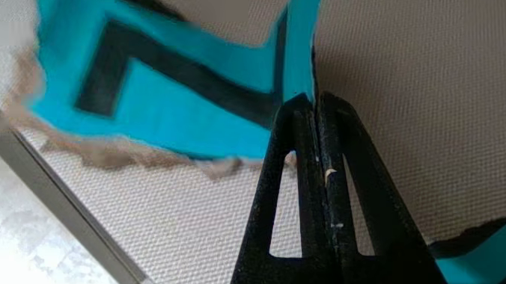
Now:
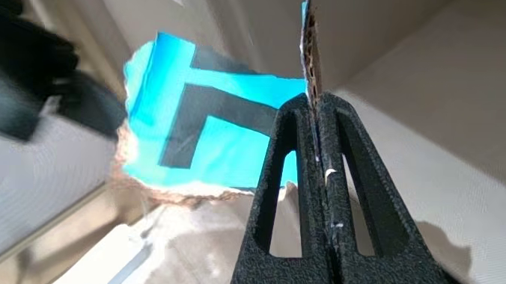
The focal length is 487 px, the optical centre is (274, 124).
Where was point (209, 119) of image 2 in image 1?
moved
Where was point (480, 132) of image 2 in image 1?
[213, 14]
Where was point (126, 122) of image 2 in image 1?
moved
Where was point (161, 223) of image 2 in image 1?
out of view
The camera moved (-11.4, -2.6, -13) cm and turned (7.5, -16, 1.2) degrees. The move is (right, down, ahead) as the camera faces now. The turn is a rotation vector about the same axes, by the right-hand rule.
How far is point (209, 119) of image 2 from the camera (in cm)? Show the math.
Same point in image 1: it moved, so can't triangulate
Depth ≈ 19.4 cm
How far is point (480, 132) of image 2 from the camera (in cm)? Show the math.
Same point in image 1: (213, 14)
Lens distortion: small
Without the rotation = (213, 14) rotated by (-7.5, 16, -1.2) degrees = (348, 79)
Parallax in x = 348 − 480 = -132 px
Pixels from centre = 348 − 274 = 74 px
Depth = (focal length × move right − pixels from centre × move ahead) ÷ parallax = (487 × (-11.4) − 74 × (-13)) ÷ (-132) = (-5551.8 − (-962)) ÷ (-132) = -4589.8 ÷ (-132) = 34.8 cm
